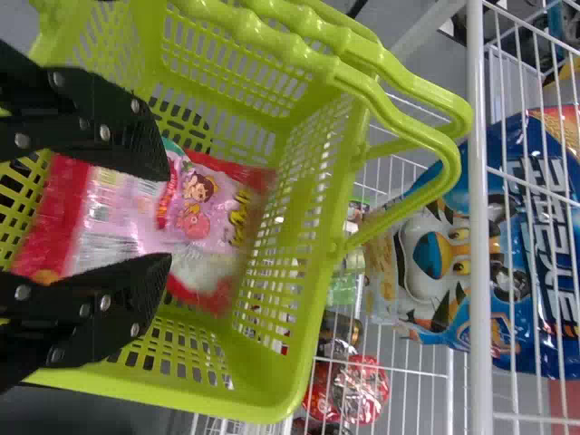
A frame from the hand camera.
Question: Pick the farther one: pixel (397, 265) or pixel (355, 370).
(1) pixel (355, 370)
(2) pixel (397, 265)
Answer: 1

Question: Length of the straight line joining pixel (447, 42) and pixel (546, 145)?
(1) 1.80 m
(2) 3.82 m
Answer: 1

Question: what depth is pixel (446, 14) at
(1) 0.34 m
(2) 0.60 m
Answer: 1

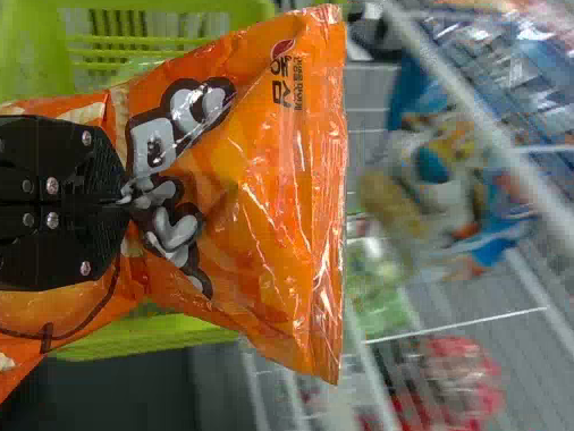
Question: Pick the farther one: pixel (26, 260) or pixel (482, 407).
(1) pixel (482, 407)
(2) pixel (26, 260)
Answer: 1

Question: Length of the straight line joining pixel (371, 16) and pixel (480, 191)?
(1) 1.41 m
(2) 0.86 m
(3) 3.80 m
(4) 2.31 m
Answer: 4

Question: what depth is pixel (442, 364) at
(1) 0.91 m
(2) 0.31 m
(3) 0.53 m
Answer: 3

